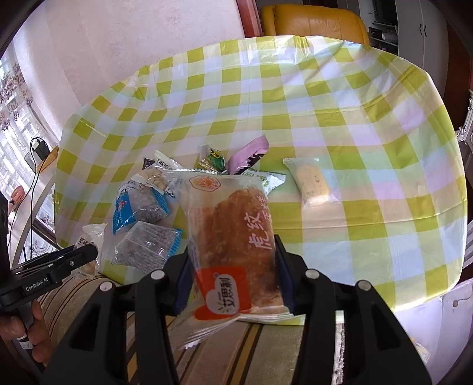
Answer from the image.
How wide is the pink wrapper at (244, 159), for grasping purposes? About 2.9 cm
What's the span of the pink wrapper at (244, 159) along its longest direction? About 7.0 cm
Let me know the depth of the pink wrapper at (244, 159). About 25.2 cm
